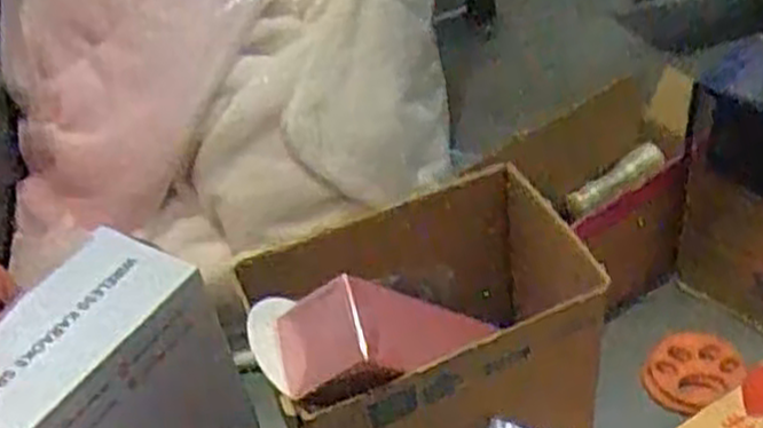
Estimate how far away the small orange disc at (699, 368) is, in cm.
65.5
